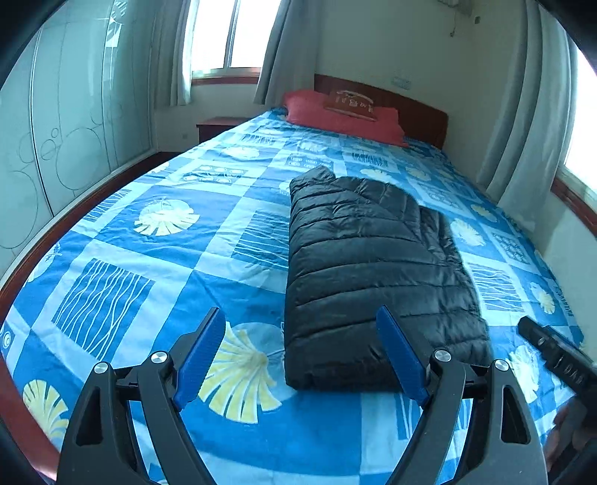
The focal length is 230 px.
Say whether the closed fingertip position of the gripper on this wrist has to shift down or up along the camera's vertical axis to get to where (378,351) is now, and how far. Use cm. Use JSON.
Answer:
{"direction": "down", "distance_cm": 5.2}

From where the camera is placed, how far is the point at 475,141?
101.1 cm

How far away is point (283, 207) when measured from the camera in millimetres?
463

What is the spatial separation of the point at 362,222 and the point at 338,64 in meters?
1.737

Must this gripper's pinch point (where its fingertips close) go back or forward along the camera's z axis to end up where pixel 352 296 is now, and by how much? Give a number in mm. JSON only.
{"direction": "forward", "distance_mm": 80}

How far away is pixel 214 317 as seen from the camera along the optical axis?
0.336 feet

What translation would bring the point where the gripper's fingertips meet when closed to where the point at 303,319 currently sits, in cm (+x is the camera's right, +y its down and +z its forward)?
(0.3, 3.2, 8.5)

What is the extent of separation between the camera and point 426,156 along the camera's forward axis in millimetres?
1242

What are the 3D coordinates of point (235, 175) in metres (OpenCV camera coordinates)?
(-0.168, -0.193, 0.550)

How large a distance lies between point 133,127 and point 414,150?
7.962 feet

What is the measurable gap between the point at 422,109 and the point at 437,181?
3.353 ft

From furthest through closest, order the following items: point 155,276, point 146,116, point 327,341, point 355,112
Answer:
point 146,116, point 355,112, point 155,276, point 327,341

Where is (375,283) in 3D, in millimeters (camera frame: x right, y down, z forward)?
(75, 33, 218)

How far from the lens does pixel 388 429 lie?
17.3cm

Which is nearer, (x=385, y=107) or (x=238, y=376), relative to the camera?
(x=238, y=376)

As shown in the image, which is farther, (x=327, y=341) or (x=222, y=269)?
(x=222, y=269)

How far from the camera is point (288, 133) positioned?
1.013 metres

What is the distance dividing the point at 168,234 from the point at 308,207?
9.42 inches

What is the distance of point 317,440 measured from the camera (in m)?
0.166

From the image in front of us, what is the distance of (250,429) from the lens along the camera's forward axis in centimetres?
16.7

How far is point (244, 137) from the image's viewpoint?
86.9 cm

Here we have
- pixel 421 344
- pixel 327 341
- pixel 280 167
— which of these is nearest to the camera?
pixel 421 344

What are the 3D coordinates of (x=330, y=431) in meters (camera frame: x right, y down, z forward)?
(0.029, 0.181, 0.174)

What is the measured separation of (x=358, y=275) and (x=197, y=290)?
0.662ft

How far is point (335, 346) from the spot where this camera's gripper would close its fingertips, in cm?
7.7

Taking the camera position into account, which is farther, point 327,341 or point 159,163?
point 159,163

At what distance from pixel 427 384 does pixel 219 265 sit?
0.301m
